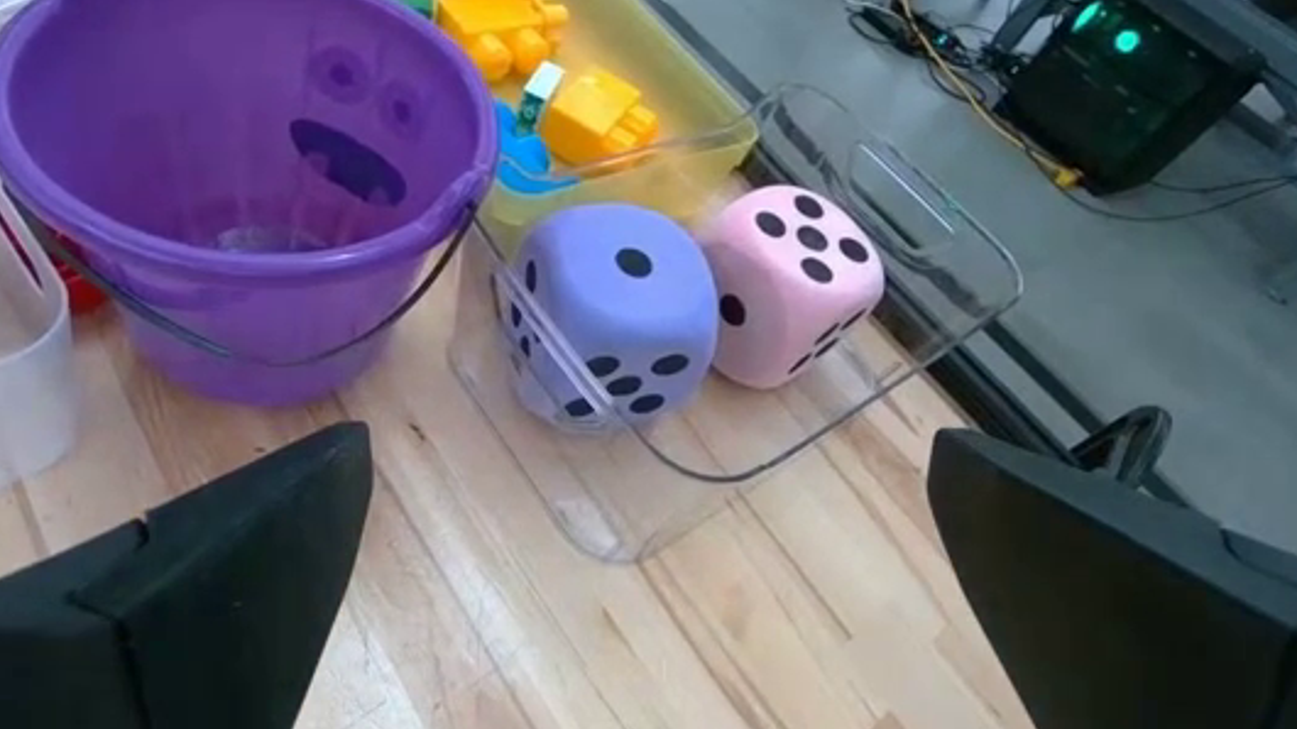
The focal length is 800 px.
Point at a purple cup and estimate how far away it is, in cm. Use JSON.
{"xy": [241, 172], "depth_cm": 37.3}
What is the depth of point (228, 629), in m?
0.073
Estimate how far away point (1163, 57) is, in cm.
227.9
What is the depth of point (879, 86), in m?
2.576
